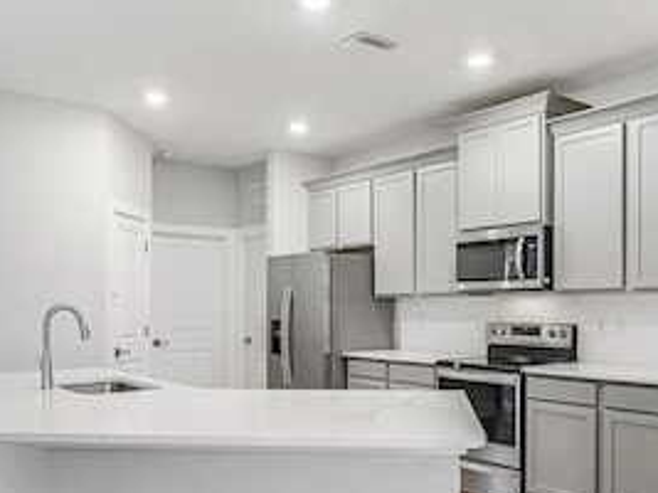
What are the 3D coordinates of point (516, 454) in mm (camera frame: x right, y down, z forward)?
(1145, 1271, 4041)

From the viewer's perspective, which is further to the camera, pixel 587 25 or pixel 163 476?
pixel 587 25

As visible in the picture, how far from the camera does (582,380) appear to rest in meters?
3.71

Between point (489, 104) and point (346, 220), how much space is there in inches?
63.1

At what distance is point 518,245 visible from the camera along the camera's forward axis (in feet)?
14.3

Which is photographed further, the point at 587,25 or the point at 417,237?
the point at 417,237

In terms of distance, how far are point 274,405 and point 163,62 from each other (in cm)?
251

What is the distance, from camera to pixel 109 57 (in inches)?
164

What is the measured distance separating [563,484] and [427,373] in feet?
4.18

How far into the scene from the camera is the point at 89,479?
2.28 m

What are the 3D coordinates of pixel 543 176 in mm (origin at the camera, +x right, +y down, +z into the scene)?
(1335, -418, 4288)

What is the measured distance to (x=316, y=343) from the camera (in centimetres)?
554

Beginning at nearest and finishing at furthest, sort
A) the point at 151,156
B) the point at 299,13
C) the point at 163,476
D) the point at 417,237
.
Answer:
the point at 163,476 < the point at 299,13 < the point at 417,237 < the point at 151,156

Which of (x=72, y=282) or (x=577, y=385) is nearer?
(x=577, y=385)

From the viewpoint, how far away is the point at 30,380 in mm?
3285

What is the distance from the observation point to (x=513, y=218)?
444cm

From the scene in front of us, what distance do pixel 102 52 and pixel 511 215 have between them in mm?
2607

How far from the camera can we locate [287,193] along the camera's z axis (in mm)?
6409

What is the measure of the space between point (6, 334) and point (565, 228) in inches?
146

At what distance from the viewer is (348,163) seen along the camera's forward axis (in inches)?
257

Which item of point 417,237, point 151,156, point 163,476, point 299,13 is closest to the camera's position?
point 163,476

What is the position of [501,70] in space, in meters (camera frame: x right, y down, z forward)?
(1.05, -1.03, 4.25)

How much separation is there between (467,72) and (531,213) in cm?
94
